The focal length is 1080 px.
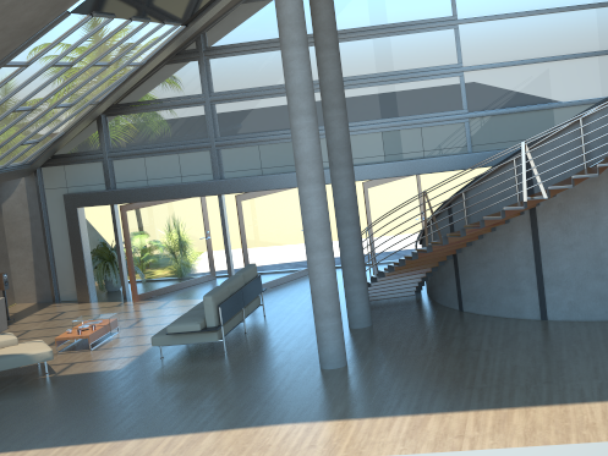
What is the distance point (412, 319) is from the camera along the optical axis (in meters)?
17.2

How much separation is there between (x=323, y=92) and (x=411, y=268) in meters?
3.13

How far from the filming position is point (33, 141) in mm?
20779

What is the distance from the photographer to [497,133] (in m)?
20.3

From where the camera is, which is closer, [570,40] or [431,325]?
[431,325]

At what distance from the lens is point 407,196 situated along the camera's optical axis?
21.7m

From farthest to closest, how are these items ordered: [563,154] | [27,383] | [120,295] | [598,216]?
1. [120,295]
2. [27,383]
3. [598,216]
4. [563,154]

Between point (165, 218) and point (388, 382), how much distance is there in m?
9.90

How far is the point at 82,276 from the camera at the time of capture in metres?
22.7

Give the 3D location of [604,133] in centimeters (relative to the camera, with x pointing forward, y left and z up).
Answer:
(1503, -425, 132)

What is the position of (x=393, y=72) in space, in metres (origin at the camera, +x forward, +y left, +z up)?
(20.42, -1.69, 2.95)

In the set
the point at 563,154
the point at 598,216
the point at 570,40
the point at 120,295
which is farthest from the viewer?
the point at 120,295

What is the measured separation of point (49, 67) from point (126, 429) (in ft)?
20.1

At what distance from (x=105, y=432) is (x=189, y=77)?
9706 mm

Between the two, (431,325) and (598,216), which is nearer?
(598,216)

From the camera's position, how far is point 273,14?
20.8 meters

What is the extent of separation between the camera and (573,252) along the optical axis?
15.5 meters

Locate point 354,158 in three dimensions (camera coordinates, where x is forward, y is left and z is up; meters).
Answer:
(20.83, -0.97, 1.34)

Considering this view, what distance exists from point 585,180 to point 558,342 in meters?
2.39

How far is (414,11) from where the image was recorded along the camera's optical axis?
66.3 ft

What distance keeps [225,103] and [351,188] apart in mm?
5291

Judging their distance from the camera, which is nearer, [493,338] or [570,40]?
[493,338]

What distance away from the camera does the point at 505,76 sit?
66.2 ft
